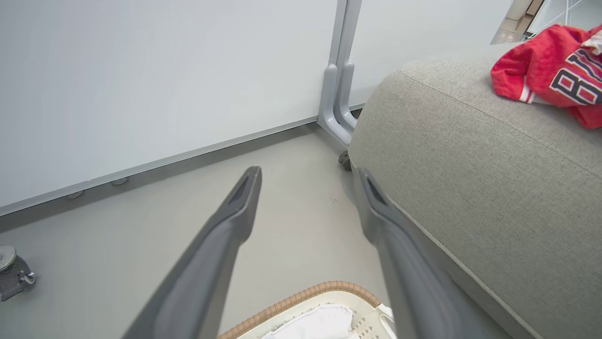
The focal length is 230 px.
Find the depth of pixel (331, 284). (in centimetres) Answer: Around 28.9 centimetres
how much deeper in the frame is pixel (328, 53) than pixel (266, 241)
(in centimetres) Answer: Around 11.8 centimetres
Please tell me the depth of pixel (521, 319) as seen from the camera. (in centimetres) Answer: Around 30.6 centimetres
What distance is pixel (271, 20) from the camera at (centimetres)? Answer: Around 46.5 centimetres
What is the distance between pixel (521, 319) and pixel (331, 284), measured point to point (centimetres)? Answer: Around 28.5 centimetres
